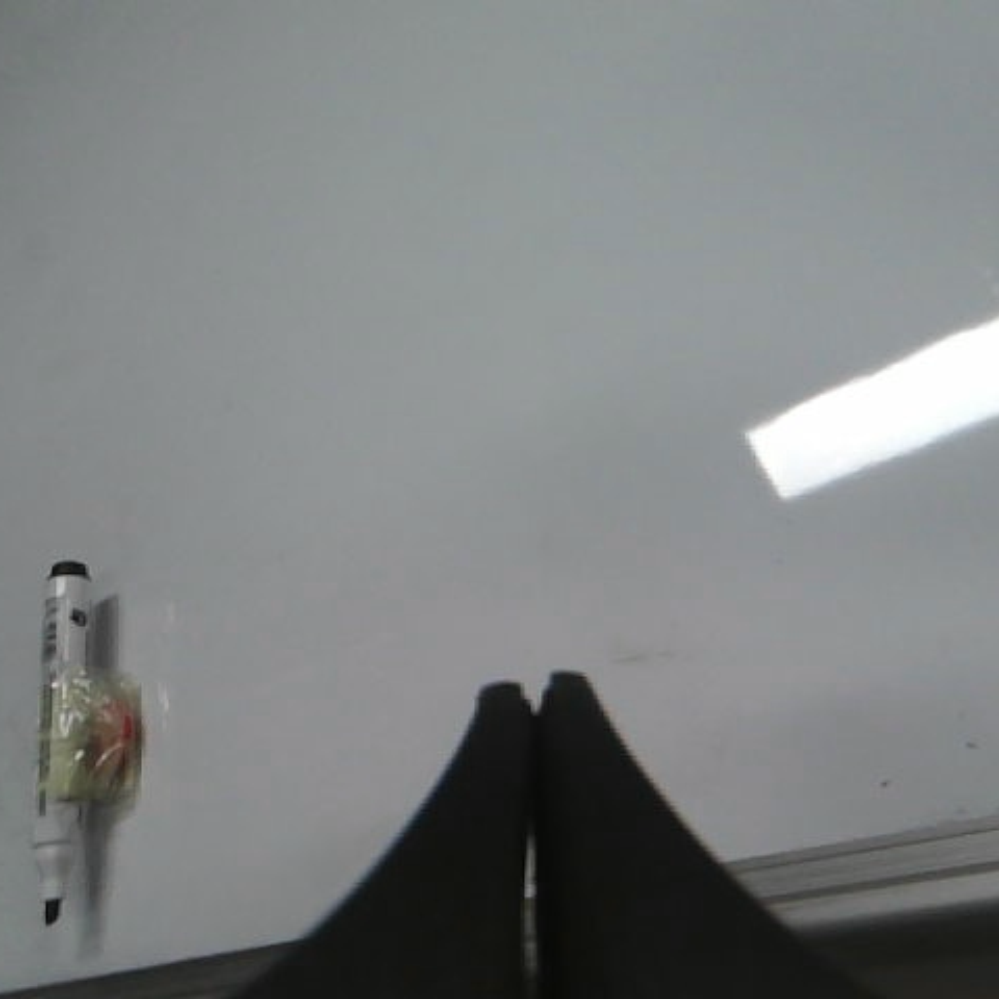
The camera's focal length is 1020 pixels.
what's the side-to-side gap from the fingers to the marker pen
[mm] Positive means right.
-187

in the cam frame, jaws up or down toward the marker pen
down

Suppose you drive the end effector forward by 600 mm. Would you still come up short of the marker pen? (yes/no)
No.

